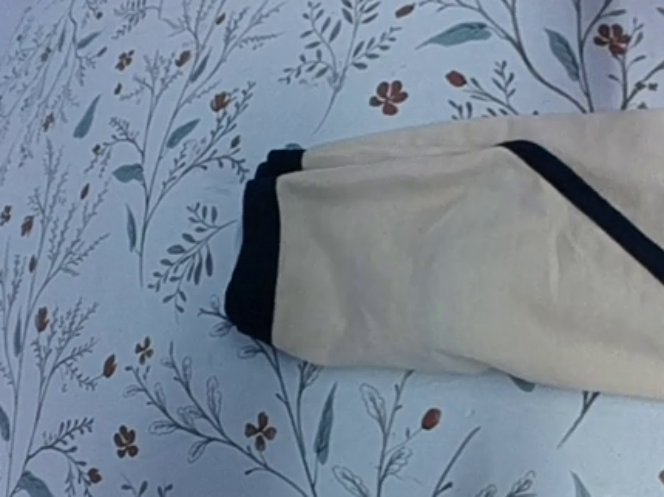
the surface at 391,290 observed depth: 7 in.
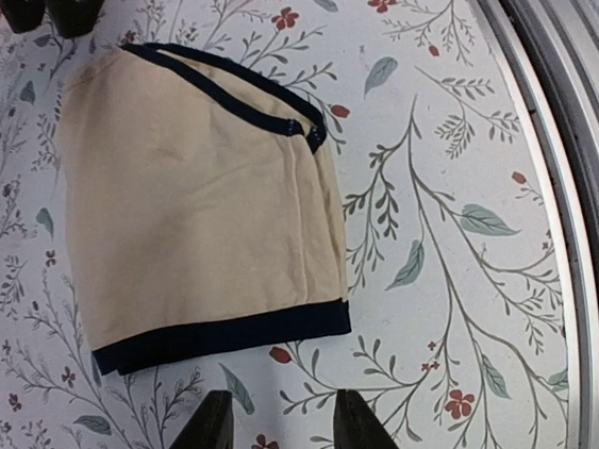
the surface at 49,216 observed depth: 9 in.
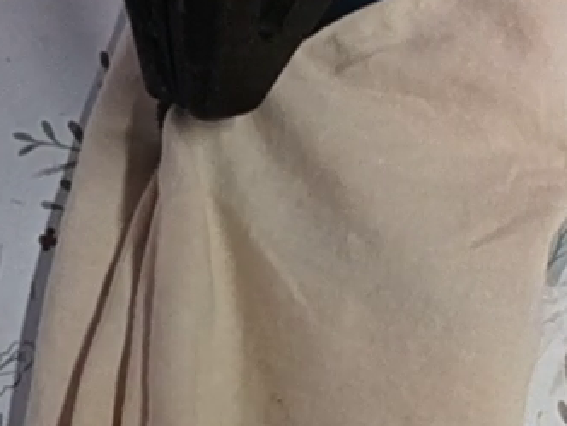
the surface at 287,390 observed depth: 4 in.
